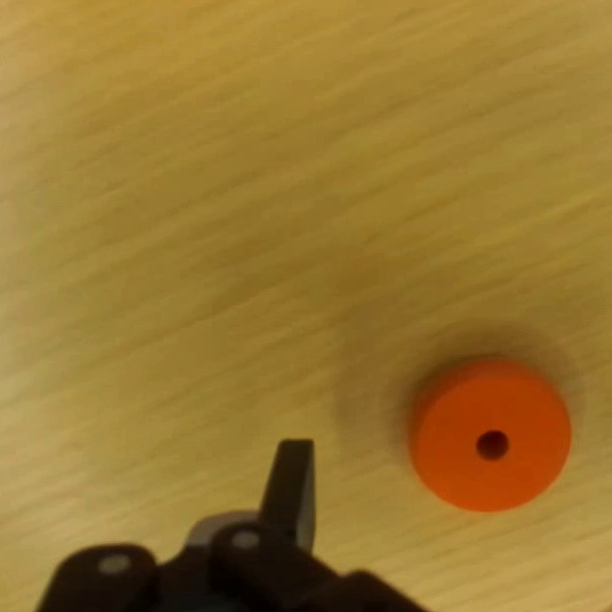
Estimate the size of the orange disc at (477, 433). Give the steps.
Actual size ≈ 3.6 cm
Edges: (408, 433), (570, 433)
Size in the image = 570 - 408 = 162 px
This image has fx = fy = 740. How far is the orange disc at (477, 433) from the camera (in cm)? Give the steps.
Depth = focal length * actual size / size in the image = 740 * 3.6 / 162 = 16.4 cm
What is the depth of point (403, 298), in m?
0.162
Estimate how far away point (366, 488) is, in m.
0.181
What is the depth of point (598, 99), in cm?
14.8
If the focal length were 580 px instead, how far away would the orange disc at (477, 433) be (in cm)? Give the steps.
Depth = focal length * actual size / size in the image = 580 * 3.6 / 162 = 12.9 cm
